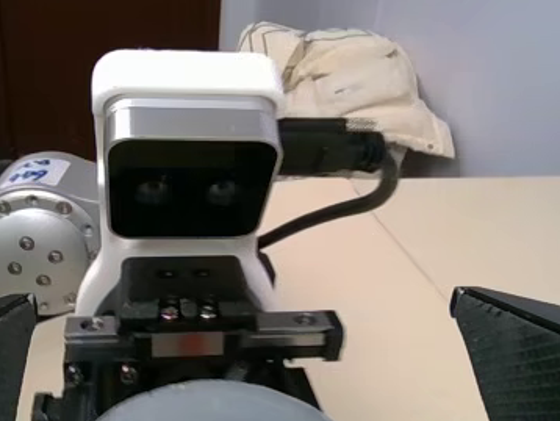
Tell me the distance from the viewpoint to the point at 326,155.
19.1 cm
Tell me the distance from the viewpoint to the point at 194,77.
15.4 cm
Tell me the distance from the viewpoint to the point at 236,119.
15.2 cm
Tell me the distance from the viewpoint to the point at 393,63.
126.9 cm
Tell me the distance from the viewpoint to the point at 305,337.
16.8 cm
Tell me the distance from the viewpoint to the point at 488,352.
9.6 cm
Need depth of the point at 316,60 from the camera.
129.5 cm
